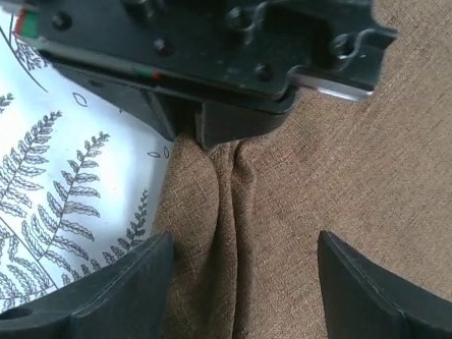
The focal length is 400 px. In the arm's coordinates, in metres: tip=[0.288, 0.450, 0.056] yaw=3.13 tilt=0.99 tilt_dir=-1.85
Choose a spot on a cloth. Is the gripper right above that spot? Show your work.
Cloth: at (436, 175)
Spot straight below the gripper: (226, 238)
Gap right in the picture: about 0.132 m
Gap up in the picture: about 0.034 m
Picture right, in the arm's axes = (cos(yaw), sin(yaw)) = (cos(3.13), sin(3.13)) = (-1.000, 0.012)
Picture up, in the arm's axes = (-sin(yaw), cos(yaw)) = (-0.012, -1.000)
Move = gap right * picture right + gap up * picture up = 0.132 * (-1.000, 0.012) + 0.034 * (-0.012, -1.000) = (-0.132, -0.032) m
Target = tip + move = (0.288, 0.450) + (-0.132, -0.032) = (0.156, 0.418) m
Distance to move = sqrt((-0.132)^2 + (-0.032)^2) = 0.136 m
Lined up (within 0.02 m)? 0.136 >= 0.02, so no
